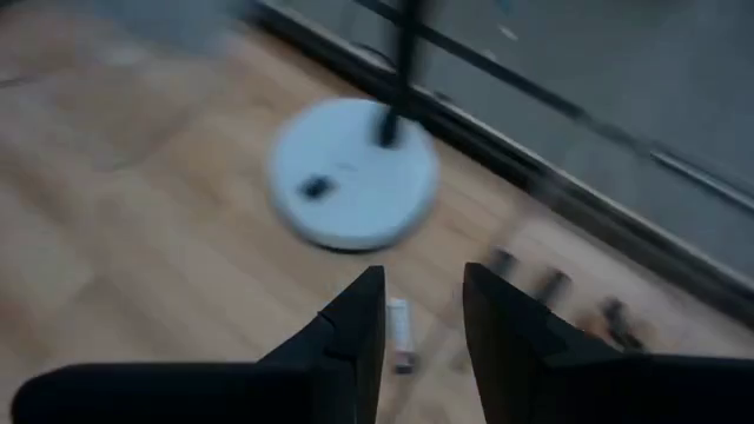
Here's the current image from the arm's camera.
Input: Give the along-axis distance from the fingertip plane to the stray battery at (401, 332). A rough figure will do.
Output: About 122mm
